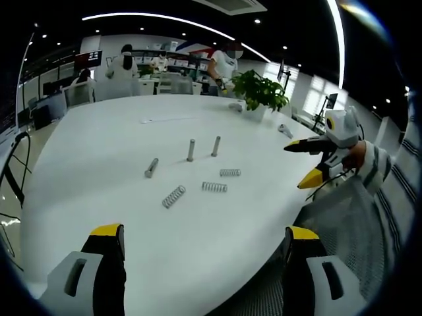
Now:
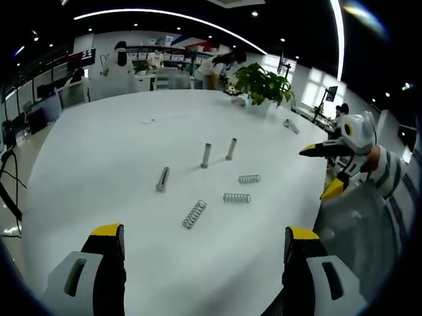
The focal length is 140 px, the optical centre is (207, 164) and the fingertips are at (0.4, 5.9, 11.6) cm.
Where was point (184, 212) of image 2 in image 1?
[165, 194]
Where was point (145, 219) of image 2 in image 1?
[131, 198]
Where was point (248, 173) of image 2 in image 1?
[229, 167]
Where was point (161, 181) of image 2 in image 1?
[150, 168]
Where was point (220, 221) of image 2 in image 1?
[196, 204]
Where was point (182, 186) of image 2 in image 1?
[167, 174]
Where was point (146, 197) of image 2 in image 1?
[135, 181]
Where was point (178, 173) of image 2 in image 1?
[165, 165]
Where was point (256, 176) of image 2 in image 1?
[237, 170]
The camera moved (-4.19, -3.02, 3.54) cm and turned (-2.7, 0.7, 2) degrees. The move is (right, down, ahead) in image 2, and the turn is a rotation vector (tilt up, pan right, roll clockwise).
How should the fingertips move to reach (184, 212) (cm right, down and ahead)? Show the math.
Match in image 1: (165, 194)
Lens distortion: small
Corrected for the turn = (165, 194) rotated by (2.7, -0.7, -2) degrees = (164, 189)
Shift in y = 189 - 212 = -23 px
Pixels from centre = 189 - 164 = 25 px
Depth = (focal length · move down - pixels from centre · move ahead) / shift = (140 · (-3.02) - 25 · 3.54) / (-23) = (-422.8 - 88.5) / (-23) = -511.3 / (-23) = 22.2 cm
Right of the camera ≈ -3.8 cm
Down from the camera ≈ 8.1 cm
From the fingertips = (right, down, depth) - fingertips = (-3.8, 8.1, 22.2) - (0.4, 5.9, 11.6) = (-4.2, 2.2, 10.6) cm
Would the fingertips close on that exact spot? no
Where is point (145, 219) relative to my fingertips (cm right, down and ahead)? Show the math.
Match in image 1: (131, 198)
Lens distortion: too large to triangulate
Estimated depth ≈ 19.2 cm
Right of the camera ≈ -9.7 cm
Down from the camera ≈ 8.7 cm
From the fingertips = (right, down, depth) - fingertips = (-9.7, 8.7, 19.2) - (0.4, 5.9, 11.6) = (-10.1, 2.8, 7.6) cm
Would the fingertips close on that exact spot? no
